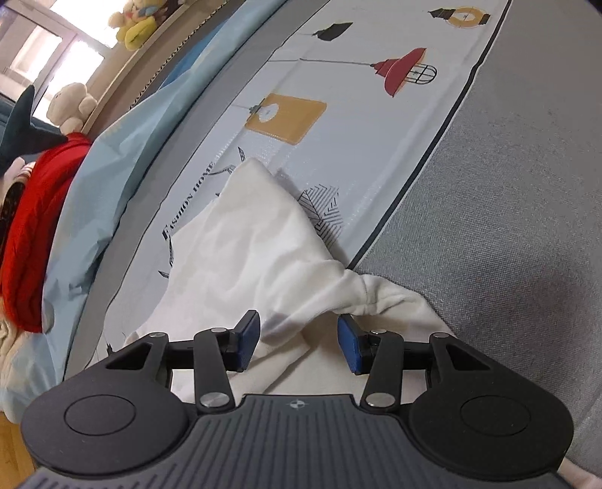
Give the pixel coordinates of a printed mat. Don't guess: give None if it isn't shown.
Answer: (376, 112)
